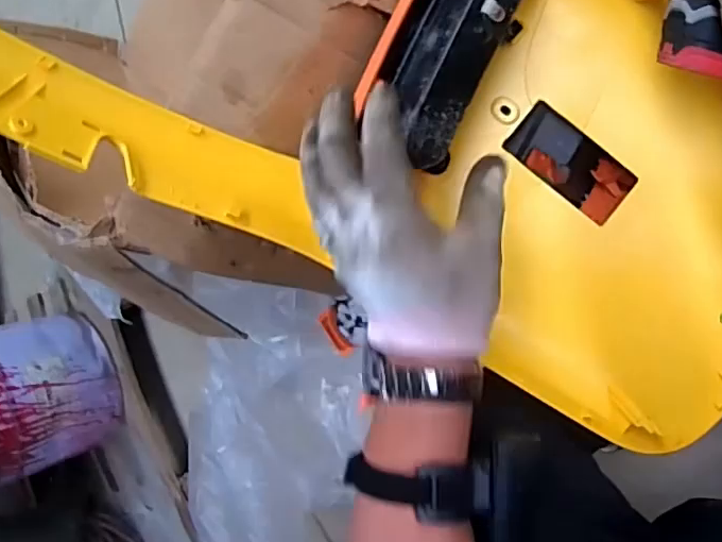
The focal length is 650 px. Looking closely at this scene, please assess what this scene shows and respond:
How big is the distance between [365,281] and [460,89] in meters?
0.166

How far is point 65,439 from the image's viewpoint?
3.618 ft

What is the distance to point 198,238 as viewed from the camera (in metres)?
0.516

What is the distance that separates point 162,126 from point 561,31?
1.010 feet

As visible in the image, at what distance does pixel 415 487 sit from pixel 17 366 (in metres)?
0.949

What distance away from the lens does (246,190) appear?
459 millimetres

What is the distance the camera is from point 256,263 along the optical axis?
0.562m

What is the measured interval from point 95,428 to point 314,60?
96.4 centimetres

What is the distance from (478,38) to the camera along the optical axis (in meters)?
0.415

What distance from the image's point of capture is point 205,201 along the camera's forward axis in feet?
1.431

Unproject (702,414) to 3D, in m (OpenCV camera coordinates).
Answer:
(0.256, 0.117, 0.447)

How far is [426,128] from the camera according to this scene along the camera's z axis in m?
0.436

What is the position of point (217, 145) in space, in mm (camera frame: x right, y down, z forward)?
(-106, -86, 459)

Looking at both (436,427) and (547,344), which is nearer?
(436,427)

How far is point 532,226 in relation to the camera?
19.21 inches

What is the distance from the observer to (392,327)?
1.159 ft

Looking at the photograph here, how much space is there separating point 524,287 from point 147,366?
1.000m

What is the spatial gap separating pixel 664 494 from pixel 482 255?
695 millimetres

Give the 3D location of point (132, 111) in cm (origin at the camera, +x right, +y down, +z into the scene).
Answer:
(-16.2, -10.3, 42.2)
